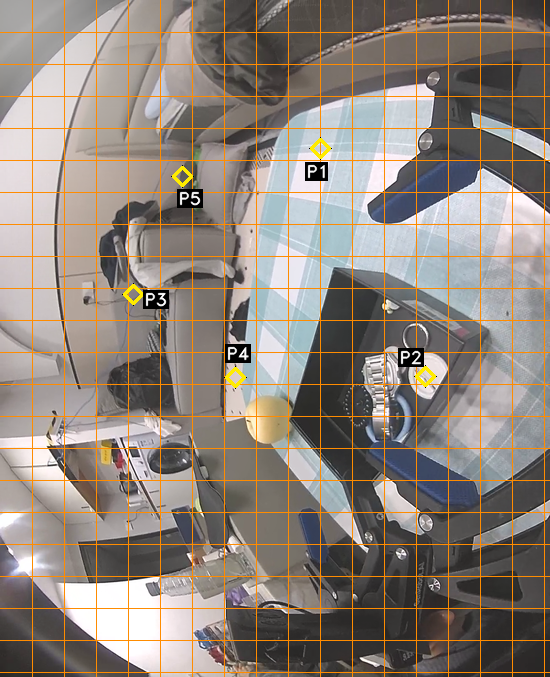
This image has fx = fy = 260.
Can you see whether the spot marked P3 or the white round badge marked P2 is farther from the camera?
the spot marked P3
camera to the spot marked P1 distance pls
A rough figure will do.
approximately 29 cm
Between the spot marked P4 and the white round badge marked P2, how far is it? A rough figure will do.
approximately 142 cm
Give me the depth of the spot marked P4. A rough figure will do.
approximately 153 cm
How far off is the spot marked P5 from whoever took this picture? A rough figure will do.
approximately 128 cm
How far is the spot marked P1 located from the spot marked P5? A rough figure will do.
approximately 139 cm
